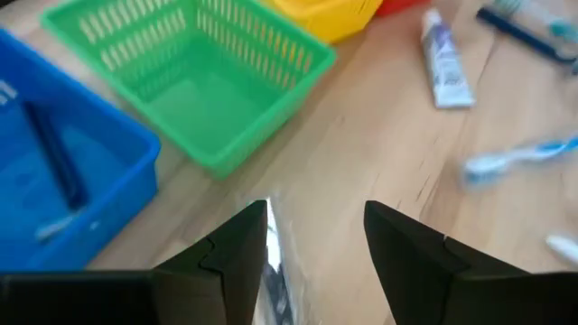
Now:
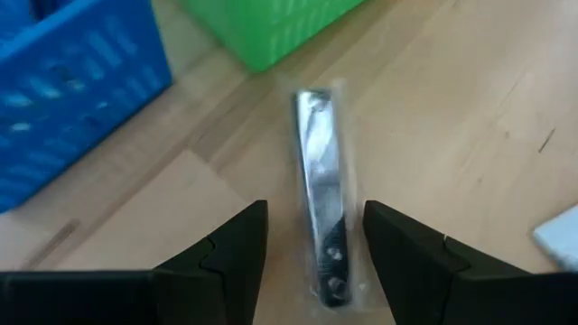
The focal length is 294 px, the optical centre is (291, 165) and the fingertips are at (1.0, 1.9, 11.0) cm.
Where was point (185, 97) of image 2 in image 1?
[169, 200]
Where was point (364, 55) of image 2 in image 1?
[288, 162]
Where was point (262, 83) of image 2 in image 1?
[222, 186]
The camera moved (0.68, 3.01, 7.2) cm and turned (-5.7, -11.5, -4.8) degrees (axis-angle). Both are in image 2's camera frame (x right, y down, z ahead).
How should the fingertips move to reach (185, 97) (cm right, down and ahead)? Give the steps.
Same point in image 1: (169, 200)
Lens distortion: small
With the camera's turn undone = (169, 200) rotated by (5.7, 11.5, 4.8) degrees = (233, 162)
Disparity in y = 162 − 97 = 65 px
Pixels from centre = 162 − 165 = -3 px
Depth = (focal length × move down − pixels from centre × move ahead) ÷ disparity = (294 × 3.01 − (-3) × 7.2) ÷ 65 = (884.94 − (-21.6)) ÷ 65 = 906.54 ÷ 65 = 13.9 cm
Right of the camera = (x − centre x) × depth ÷ focal length = (185 − 291) × 13.9 ÷ 294 = -5.0 cm
Down from the camera = (y − centre y) × depth ÷ focal length = (97 − 165) × 13.9 ÷ 294 = -3.2 cm
From the fingertips = (right, down, depth) − fingertips = (-5.0, -3.2, 13.9) − (1.0, 1.9, 11.0) = (-6.0, -5.1, 2.9) cm
Would closing now pinch that exact spot? no
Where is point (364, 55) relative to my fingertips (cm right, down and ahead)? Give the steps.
Same point in image 1: (288, 162)
Lens distortion: small
With the camera's turn undone = (288, 162) rotated by (5.7, 11.5, 4.8) degrees = (349, 135)
Disparity in y = 135 − 55 = 80 px
Pixels from centre = 135 − 165 = -30 px
Depth = (focal length × move down − pixels from centre × move ahead) ÷ disparity = (294 × 3.01 − (-30) × 7.2) ÷ 80 = (884.94 − (-216)) ÷ 80 = 1100.94 ÷ 80 = 13.8 cm
Right of the camera = (x − centre x) × depth ÷ focal length = (364 − 291) × 13.8 ÷ 294 = 3.4 cm
Down from the camera = (y − centre y) × depth ÷ focal length = (55 − 165) × 13.8 ÷ 294 = -5.2 cm
From the fingertips = (right, down, depth) − fingertips = (3.4, -5.2, 13.8) − (1.0, 1.9, 11.0) = (2.4, -7.1, 2.8) cm
Would closing now pinch that exact spot? no
